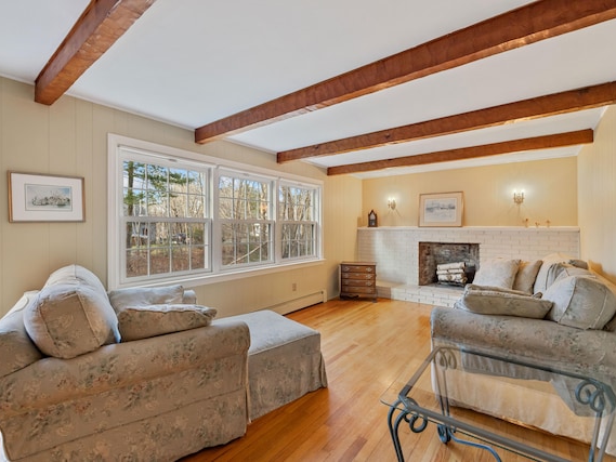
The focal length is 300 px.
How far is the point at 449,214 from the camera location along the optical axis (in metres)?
5.02

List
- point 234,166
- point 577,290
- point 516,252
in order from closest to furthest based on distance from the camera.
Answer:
point 577,290
point 234,166
point 516,252

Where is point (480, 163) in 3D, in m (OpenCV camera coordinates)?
(2.79, -1.08, 4.73)

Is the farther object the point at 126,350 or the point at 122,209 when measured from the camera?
the point at 122,209

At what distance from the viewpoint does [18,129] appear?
2177 millimetres

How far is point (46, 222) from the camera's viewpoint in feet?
7.54

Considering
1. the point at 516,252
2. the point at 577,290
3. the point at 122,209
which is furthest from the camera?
the point at 516,252

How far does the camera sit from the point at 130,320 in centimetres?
155

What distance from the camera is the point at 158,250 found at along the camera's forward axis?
3082mm

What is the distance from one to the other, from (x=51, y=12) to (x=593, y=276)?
3.73 m

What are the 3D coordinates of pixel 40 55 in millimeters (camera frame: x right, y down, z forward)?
(-1654, -1087, 1912)

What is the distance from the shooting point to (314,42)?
1.70m

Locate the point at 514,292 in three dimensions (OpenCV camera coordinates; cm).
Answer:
(152, 45, 213)

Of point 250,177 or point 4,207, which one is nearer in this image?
point 4,207

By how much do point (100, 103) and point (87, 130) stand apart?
26cm

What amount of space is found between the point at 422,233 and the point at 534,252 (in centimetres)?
162

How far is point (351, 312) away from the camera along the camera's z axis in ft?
14.5

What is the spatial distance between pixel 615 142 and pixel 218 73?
3.11m

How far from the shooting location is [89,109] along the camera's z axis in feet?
8.24

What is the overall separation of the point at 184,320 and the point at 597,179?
3920mm

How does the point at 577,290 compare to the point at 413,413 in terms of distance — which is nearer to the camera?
the point at 413,413

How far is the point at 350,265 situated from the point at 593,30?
4112 millimetres

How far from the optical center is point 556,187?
4199 millimetres
